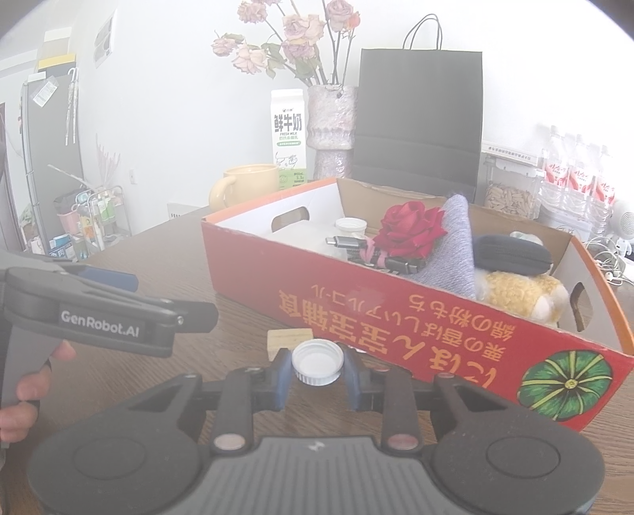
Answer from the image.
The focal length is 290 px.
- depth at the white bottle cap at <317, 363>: 143 mm.
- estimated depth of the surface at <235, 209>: 256 mm.
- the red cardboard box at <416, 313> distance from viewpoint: 151 mm.
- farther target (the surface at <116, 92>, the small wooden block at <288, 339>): The surface at <116, 92>.
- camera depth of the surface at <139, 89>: 996 mm.
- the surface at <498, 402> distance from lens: 66 mm.
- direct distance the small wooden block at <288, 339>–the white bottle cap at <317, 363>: 56 mm.
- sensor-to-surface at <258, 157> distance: 830 mm.
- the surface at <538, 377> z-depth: 121 mm.
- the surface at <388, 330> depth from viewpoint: 167 mm.
